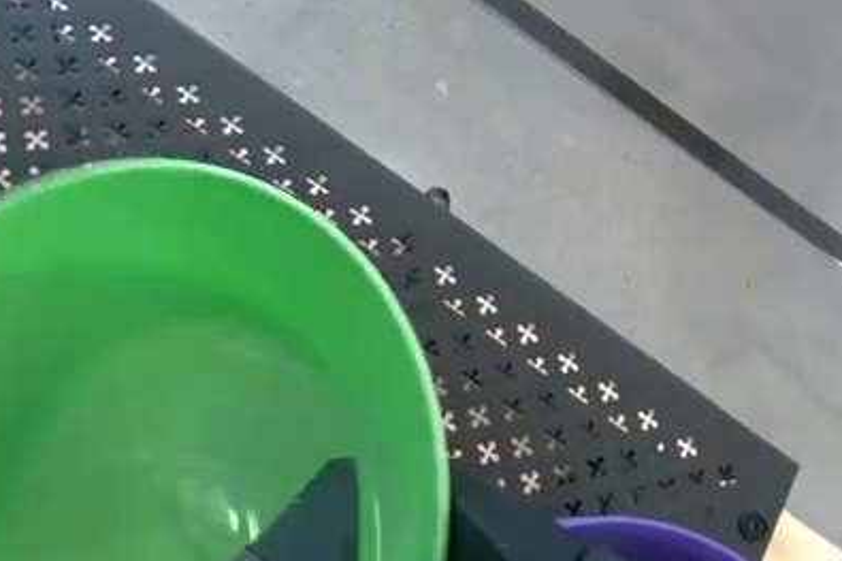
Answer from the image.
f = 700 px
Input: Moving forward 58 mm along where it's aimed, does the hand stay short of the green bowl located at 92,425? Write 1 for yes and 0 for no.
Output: 0
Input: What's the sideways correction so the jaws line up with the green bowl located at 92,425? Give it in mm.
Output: left by 62
